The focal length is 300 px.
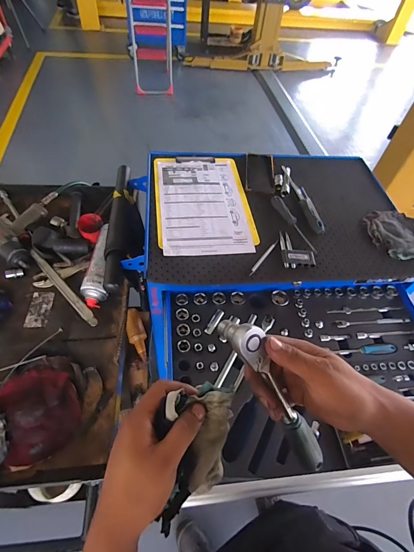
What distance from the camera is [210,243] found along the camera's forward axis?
0.703 m

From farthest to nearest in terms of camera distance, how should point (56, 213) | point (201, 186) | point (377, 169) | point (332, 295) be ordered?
point (377, 169)
point (56, 213)
point (201, 186)
point (332, 295)

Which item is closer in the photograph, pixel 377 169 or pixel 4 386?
pixel 4 386

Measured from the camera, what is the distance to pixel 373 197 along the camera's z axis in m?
0.856

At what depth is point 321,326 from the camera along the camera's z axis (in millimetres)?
687

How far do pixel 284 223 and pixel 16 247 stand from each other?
2.241 feet

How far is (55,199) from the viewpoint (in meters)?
0.948

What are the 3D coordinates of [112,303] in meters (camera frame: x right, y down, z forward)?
(-0.231, 0.066, 0.741)

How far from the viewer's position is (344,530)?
45.5 cm

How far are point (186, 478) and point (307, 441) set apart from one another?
16.0cm

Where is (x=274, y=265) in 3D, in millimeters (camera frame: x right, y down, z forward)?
(150, -23, 676)

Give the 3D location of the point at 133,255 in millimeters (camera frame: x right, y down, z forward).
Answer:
(-189, -54, 778)

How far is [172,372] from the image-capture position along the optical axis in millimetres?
597

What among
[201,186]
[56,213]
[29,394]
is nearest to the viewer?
[29,394]

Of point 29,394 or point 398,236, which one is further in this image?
point 398,236

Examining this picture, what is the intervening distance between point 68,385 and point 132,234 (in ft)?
1.233

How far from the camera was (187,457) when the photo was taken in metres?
0.303

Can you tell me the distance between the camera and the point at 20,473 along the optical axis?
535 mm

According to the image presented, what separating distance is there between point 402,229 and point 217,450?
724 millimetres

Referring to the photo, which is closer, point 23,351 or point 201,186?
point 23,351

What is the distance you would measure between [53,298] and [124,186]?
35.7 cm

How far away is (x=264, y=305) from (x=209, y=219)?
24.8cm

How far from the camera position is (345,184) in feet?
2.891
